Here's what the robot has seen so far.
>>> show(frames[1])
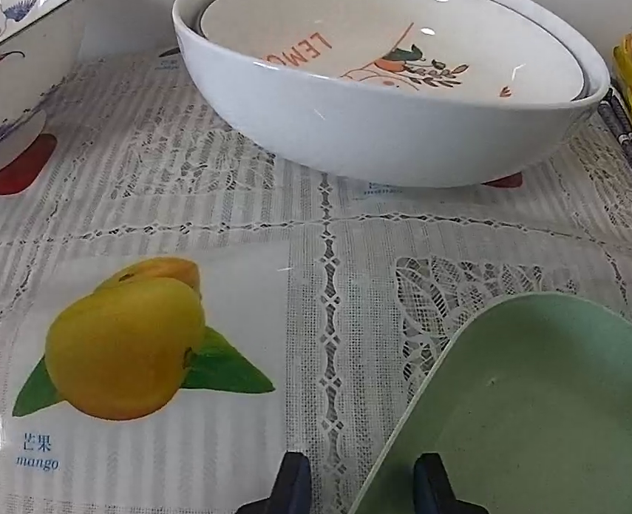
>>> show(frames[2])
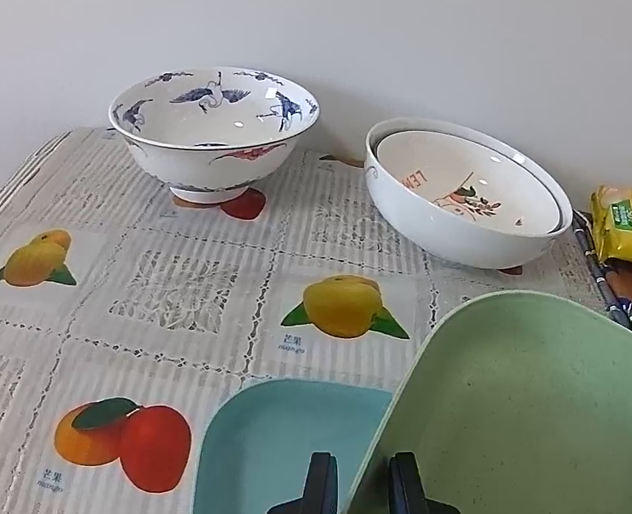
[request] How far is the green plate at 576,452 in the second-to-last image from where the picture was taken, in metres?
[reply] 0.122 metres
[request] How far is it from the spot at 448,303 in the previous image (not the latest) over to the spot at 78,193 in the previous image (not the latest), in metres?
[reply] 0.168 metres
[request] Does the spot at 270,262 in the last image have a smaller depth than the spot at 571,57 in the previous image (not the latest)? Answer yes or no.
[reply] No
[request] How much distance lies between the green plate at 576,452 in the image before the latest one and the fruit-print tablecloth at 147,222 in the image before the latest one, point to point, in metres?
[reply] 0.182 metres
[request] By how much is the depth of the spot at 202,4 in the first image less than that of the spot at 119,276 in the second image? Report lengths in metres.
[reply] 0.125 metres
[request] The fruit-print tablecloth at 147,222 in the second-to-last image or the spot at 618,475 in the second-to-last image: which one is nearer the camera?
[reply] The spot at 618,475 in the second-to-last image
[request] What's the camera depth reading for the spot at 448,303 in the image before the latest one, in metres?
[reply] 0.156 metres
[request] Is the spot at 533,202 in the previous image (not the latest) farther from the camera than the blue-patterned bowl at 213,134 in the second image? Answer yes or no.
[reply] No
